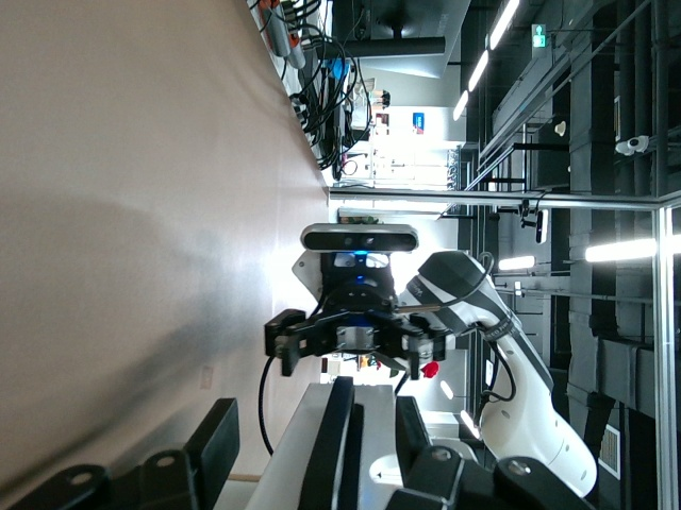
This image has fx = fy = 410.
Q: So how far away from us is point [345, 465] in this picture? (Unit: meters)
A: 0.220 m
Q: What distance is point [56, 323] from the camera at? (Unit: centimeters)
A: 22.3 cm
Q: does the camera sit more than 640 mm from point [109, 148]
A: No
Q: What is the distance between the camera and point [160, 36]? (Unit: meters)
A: 0.318 m
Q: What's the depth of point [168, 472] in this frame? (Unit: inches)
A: 4.3 in
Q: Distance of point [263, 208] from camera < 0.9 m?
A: Yes
